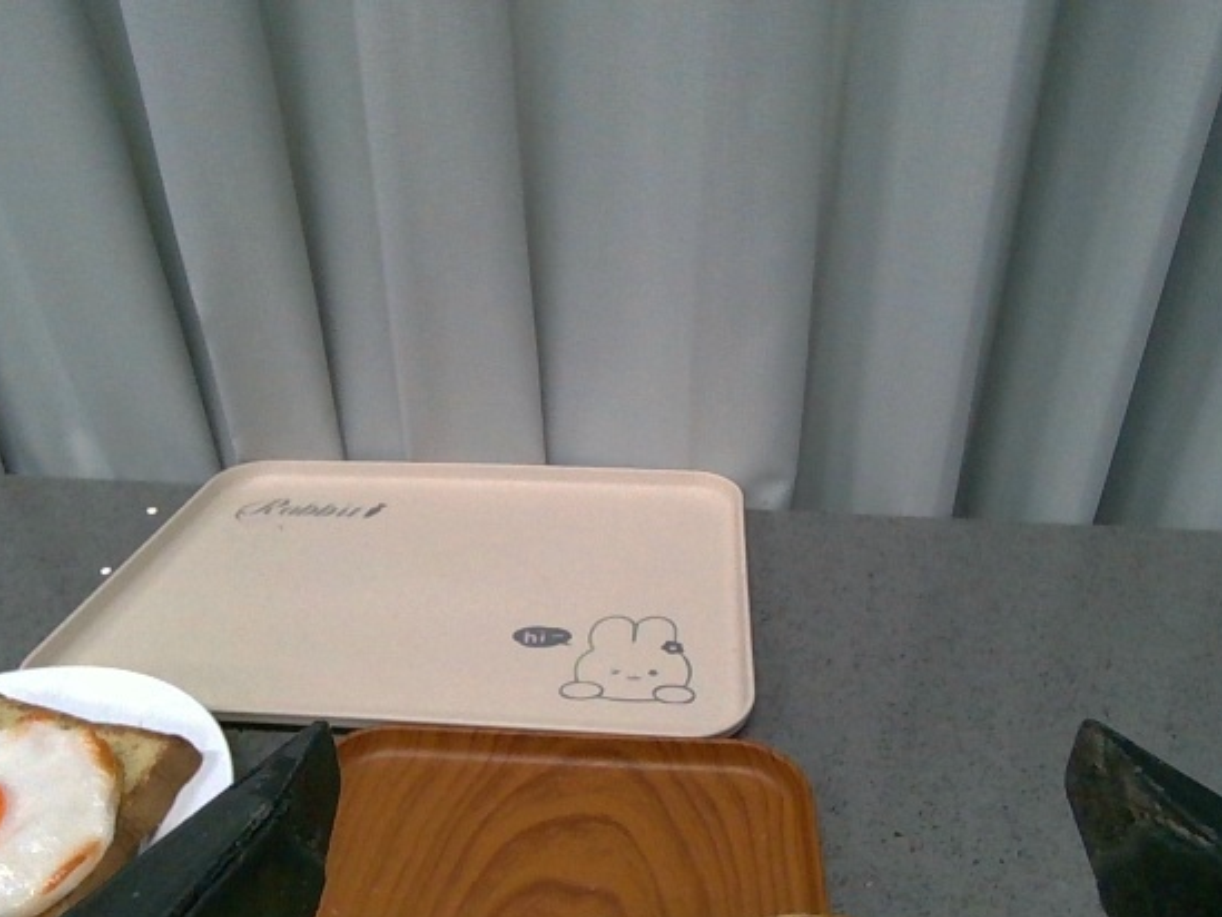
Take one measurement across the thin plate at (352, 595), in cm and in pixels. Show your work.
True size ≈ 38.2 cm
Edge pixels: (106, 584), (746, 606)
Size in pixels = √((746 − 106)² + (606 − 584)²) = 640 px
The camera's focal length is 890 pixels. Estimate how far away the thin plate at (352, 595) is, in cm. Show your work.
Distance = focal length × true size ÷ size in pixels = 890 × 38.2 ÷ 640 = 53.1 cm
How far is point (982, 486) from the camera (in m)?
0.644
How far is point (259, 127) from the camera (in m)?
0.524
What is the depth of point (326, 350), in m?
0.618
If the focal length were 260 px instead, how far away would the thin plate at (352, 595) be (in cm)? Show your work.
Distance = focal length × true size ÷ size in pixels = 260 × 38.2 ÷ 640 = 15.5 cm
